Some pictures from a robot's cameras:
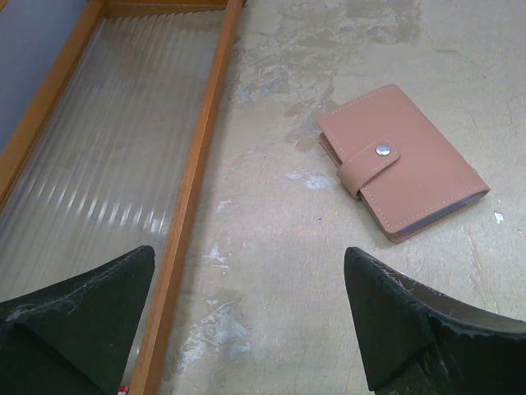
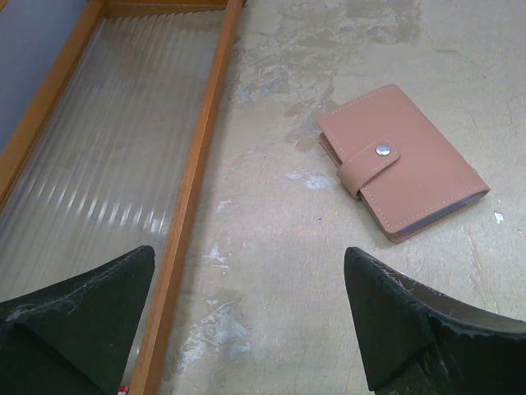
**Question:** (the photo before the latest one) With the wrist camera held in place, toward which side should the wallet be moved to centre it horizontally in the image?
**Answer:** left

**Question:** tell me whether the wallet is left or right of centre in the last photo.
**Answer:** right

